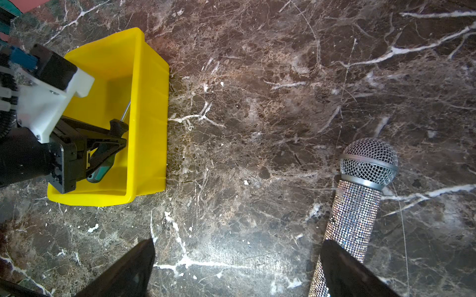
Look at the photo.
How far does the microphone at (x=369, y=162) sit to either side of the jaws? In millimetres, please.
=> Probably 130 mm right.
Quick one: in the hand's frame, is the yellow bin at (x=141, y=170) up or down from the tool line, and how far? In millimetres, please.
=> You'd move 36 mm down.
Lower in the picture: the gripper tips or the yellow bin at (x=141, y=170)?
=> In the picture, the gripper tips appear lower than the yellow bin at (x=141, y=170).
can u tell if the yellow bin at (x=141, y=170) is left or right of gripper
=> Left, judging by the image.
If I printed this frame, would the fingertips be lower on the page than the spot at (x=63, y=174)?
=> Yes.
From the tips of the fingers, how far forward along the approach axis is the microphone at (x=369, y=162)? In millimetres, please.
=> It's 76 mm.
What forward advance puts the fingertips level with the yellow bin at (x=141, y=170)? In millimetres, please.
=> Approximately 131 mm.
